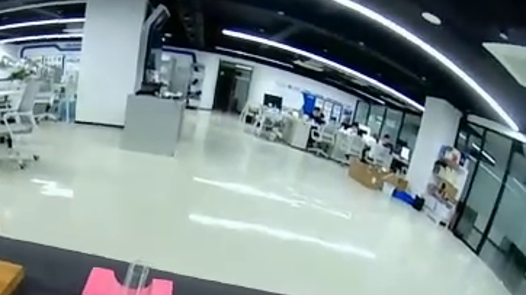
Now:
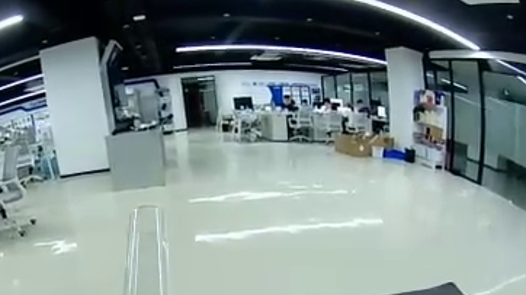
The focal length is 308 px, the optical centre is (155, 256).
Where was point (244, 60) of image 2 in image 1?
[287, 61]
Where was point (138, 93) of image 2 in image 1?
[174, 62]
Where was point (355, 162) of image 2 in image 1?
[363, 191]
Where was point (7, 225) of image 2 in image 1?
[10, 156]
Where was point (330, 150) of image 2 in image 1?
[343, 172]
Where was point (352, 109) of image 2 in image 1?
[377, 141]
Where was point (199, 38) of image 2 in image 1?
[248, 27]
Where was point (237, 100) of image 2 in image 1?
[267, 97]
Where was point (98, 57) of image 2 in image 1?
[143, 17]
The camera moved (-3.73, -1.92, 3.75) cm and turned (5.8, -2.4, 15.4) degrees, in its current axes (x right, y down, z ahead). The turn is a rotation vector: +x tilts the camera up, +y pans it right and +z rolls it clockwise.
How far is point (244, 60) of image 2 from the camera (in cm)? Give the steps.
Same point in image 1: (287, 61)
Lens distortion: too large to triangulate
Depth ≈ 506.2 cm
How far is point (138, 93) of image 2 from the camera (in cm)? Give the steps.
Same point in image 1: (174, 62)
Lens distortion: too large to triangulate
Depth ≈ 514.5 cm
